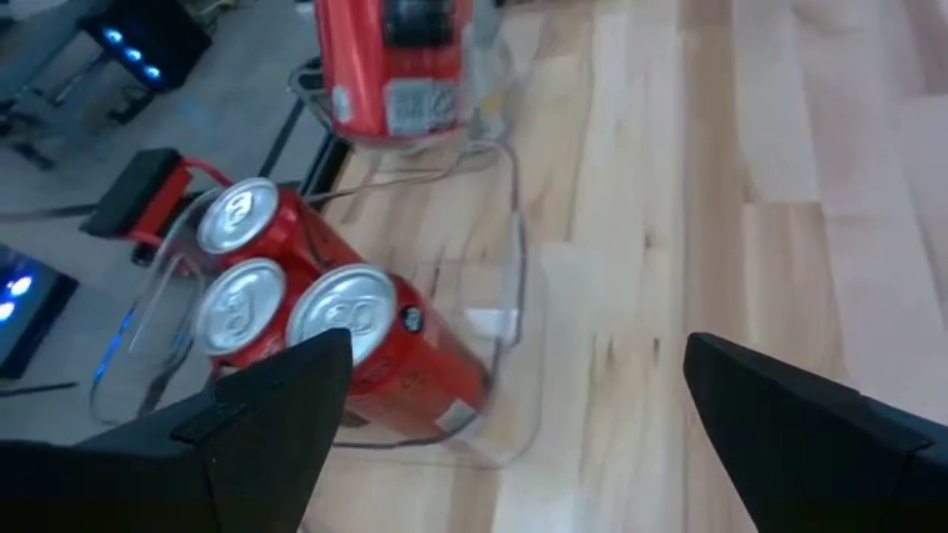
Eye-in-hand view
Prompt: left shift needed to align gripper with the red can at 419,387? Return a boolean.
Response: true

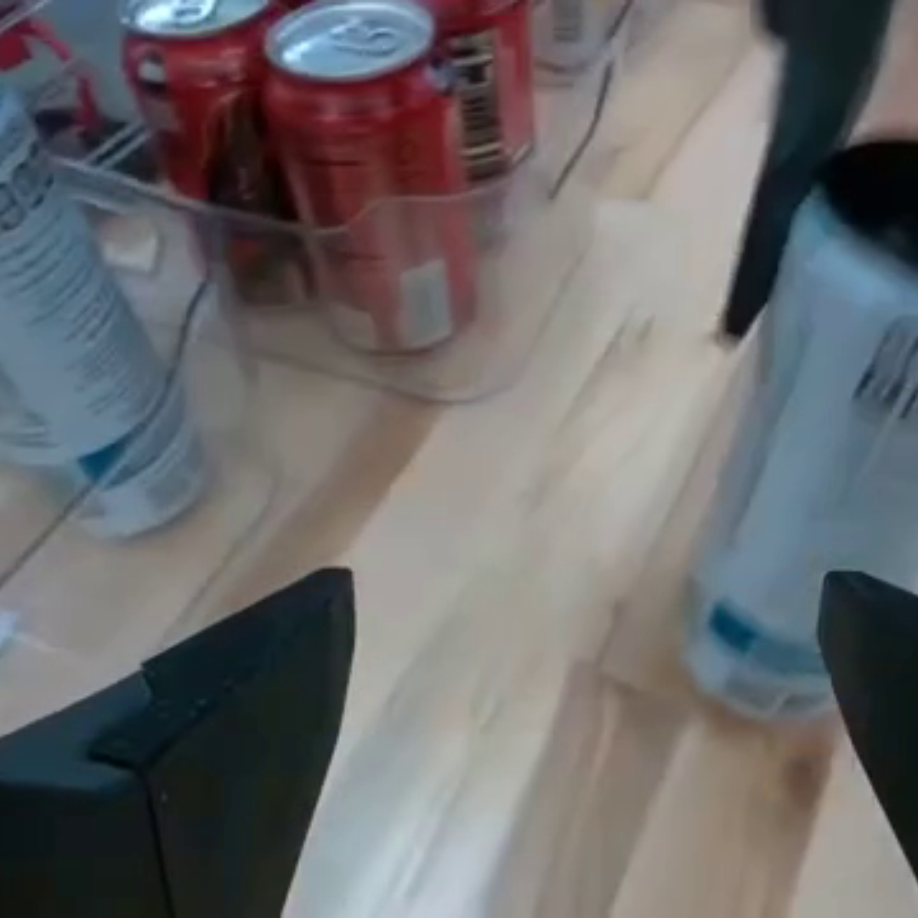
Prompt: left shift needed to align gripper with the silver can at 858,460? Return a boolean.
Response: false

